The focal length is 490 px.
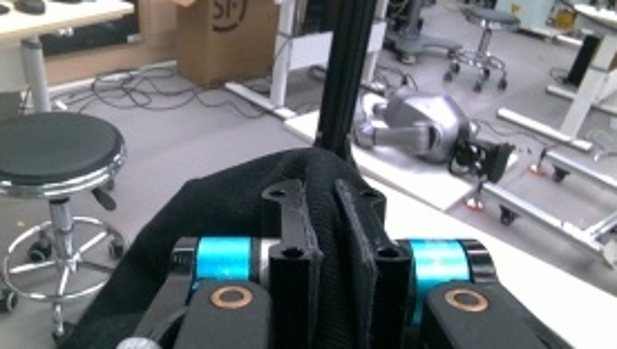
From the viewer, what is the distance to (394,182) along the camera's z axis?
1.991 meters

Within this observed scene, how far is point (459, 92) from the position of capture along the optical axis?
3.132 metres

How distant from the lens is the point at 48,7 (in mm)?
1371

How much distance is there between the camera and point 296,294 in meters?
0.079

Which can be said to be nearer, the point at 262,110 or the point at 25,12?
the point at 25,12

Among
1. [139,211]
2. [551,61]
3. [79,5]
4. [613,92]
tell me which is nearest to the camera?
[79,5]

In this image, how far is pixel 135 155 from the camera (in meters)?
1.950

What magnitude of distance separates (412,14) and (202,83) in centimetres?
182.9

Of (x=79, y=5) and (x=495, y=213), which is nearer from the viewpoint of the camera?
(x=79, y=5)

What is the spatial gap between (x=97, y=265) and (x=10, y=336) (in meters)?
0.266

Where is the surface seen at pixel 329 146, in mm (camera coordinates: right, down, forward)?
(63, -86, 1549)

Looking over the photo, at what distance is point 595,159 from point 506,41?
217.9 centimetres

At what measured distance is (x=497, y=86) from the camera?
3337mm

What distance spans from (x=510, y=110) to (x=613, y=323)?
8.478 ft

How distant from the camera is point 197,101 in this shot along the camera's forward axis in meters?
2.484

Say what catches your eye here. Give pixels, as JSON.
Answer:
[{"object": "black fabric", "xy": [224, 209]}]

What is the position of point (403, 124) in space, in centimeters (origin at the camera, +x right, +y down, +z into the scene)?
(41.2, -21.8, 218.6)

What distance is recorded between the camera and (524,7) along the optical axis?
15.032 ft
